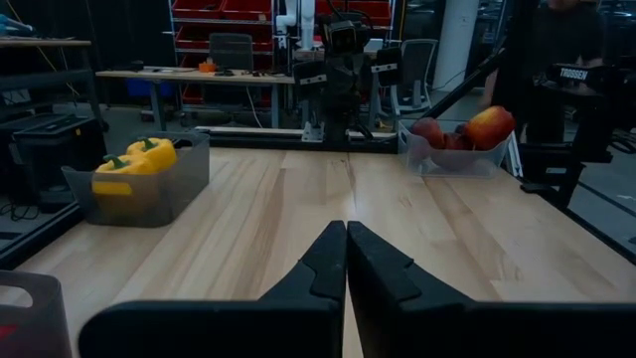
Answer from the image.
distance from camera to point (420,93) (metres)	3.11
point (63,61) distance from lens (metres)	3.32
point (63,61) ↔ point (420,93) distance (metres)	3.68
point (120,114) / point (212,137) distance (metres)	4.02
